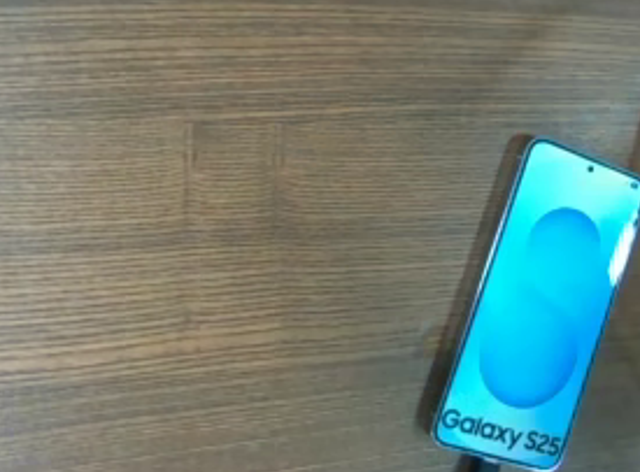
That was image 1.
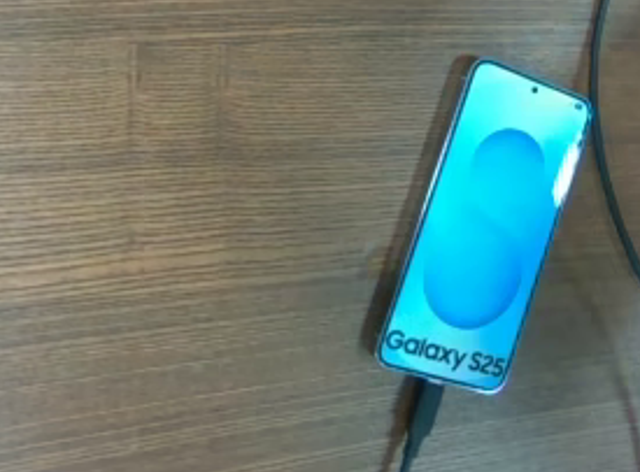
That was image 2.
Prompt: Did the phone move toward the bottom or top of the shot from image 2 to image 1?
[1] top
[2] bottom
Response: [2] bottom

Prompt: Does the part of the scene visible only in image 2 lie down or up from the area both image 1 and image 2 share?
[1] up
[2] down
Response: [2] down

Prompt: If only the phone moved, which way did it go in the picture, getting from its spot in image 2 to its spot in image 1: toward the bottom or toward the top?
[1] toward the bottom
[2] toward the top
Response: [1] toward the bottom

